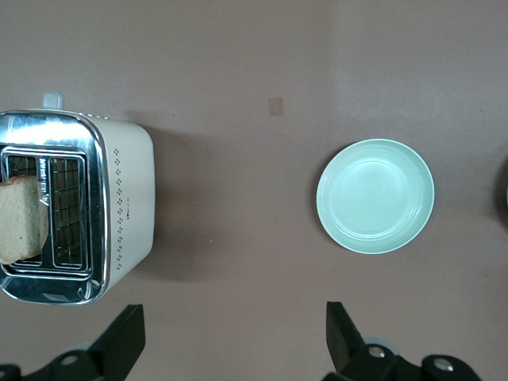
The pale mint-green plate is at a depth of 535 mm.
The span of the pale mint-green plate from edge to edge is 198 mm.
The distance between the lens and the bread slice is 374 mm.
